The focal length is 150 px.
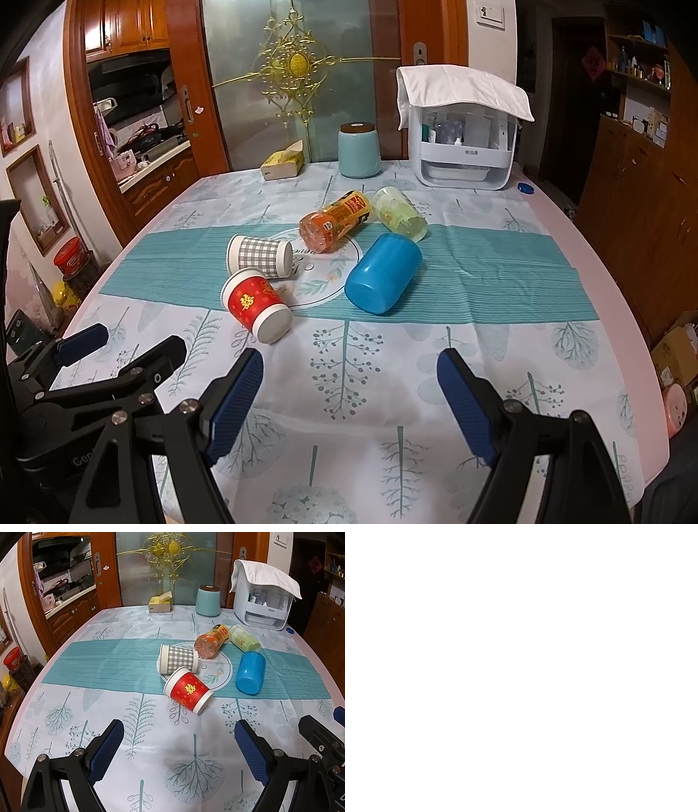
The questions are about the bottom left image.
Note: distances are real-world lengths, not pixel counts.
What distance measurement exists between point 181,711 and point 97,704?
188mm

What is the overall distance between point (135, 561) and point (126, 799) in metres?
0.917

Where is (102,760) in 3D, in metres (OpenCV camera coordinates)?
(-0.043, 0.052, 0.070)

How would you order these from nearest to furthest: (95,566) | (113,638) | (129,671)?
(129,671), (113,638), (95,566)

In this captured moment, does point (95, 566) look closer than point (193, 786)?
No

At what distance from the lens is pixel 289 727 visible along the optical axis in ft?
0.797

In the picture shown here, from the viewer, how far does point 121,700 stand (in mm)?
309

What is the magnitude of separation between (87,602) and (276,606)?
1.932 meters

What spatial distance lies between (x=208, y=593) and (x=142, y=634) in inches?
12.75

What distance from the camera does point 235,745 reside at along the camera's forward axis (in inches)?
9.07

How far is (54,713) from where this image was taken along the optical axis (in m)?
0.274

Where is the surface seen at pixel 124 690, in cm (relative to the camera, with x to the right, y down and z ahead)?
(-11.0, 4.2, 33.0)

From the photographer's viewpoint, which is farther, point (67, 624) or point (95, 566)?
point (67, 624)

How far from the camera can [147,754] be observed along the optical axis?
0.226m

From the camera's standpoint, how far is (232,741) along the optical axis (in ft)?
0.780

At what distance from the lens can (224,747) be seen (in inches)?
9.06

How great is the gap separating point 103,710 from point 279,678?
465mm

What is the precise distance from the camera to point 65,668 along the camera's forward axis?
396 mm

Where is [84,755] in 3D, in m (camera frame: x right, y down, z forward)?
(-0.051, 0.046, 0.064)

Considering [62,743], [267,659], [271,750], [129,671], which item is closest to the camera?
[271,750]

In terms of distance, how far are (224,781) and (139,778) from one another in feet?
0.461

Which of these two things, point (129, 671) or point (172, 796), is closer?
point (172, 796)

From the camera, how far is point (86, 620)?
1.551 m
